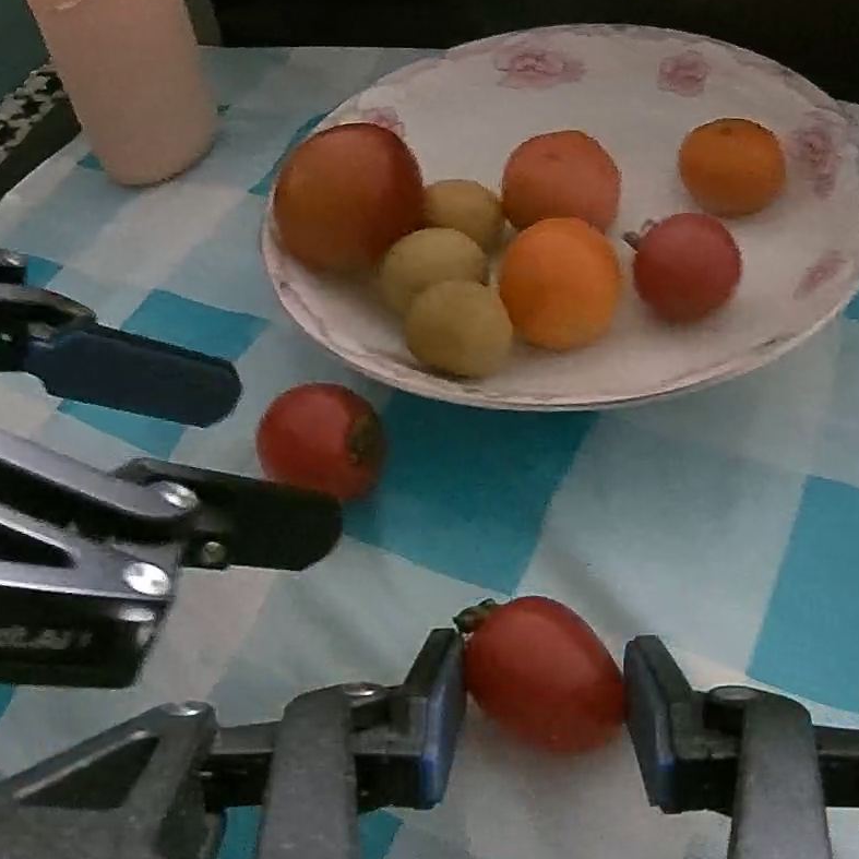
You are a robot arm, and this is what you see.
How wide is the orange seen at 562,270, for grasping purposes?
=> 3.1 cm
Straight-line distance, the ribbed pink cylinder seen at 112,4 to the orange seen at 562,270?
=> 20.1 cm
